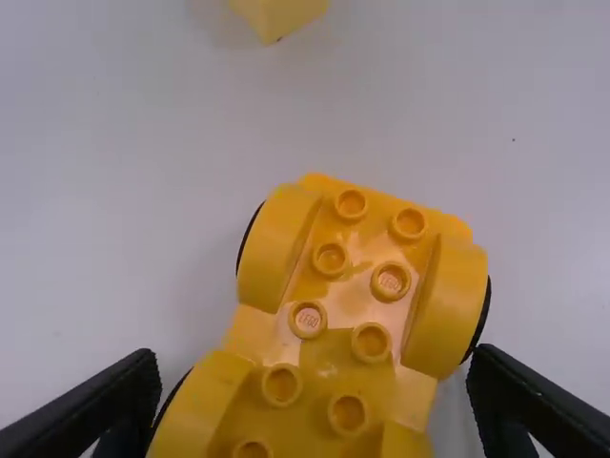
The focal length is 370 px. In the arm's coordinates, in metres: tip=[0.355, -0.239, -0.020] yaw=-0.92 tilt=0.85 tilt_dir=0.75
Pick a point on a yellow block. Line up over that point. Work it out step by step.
Yellow block: at (278, 14)
Going straight down, the gripper lands at: (315, 367)
Offset right in the picture ≈ -0.014 m
Offset up in the picture ≈ 0.129 m
Picture right, in the arm's axes = (cos(yaw), sin(yaw)) = (cos(-0.92), sin(-0.92)) = (0.606, -0.796)
Picture up, in the arm's axes = (-sin(yaw), cos(yaw)) = (0.796, 0.606)
Move = offset right × picture right + offset up × picture up = -0.014 × (0.606, -0.796) + 0.129 × (0.796, 0.606) = (0.094, 0.089) m
New position = tip + move = (0.355, -0.239) + (0.094, 0.089) = (0.449, -0.150) m
Length of the move = √(0.094² + 0.089²) = 0.129 m
Lined up to begin with (within 0.02 m)? 0.129 ≥ 0.02, so no
